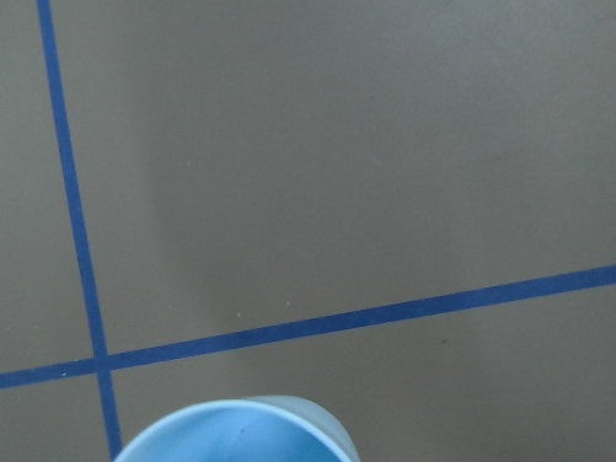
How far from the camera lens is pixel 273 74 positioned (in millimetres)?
353

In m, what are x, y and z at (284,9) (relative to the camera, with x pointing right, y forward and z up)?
(-0.014, 0.353, 0.138)

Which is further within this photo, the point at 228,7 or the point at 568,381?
the point at 228,7

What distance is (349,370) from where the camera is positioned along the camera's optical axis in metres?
0.334

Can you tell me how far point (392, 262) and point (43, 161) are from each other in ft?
0.805

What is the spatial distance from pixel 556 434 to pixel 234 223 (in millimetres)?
221

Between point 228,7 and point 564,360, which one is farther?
point 228,7

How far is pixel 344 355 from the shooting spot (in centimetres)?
33.5

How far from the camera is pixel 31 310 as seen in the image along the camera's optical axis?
15.25 inches

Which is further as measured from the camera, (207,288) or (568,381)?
(207,288)

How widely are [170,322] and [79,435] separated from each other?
0.098 m

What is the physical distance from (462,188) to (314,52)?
123mm

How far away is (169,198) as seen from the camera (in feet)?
1.202

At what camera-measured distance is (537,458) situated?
12.09 inches

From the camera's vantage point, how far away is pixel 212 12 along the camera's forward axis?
14.36 inches

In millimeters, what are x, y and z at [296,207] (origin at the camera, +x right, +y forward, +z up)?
(-7, 346, 15)

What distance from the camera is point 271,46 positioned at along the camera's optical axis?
13.95 inches

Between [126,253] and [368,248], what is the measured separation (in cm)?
15.8

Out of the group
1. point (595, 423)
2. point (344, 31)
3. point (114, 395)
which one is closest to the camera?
point (595, 423)

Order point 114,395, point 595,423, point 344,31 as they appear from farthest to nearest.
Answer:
point 114,395 → point 344,31 → point 595,423

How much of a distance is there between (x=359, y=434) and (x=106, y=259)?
0.641 ft

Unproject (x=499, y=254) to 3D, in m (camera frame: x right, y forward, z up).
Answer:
(0.108, 0.316, -0.013)

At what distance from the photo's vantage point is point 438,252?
0.324 m
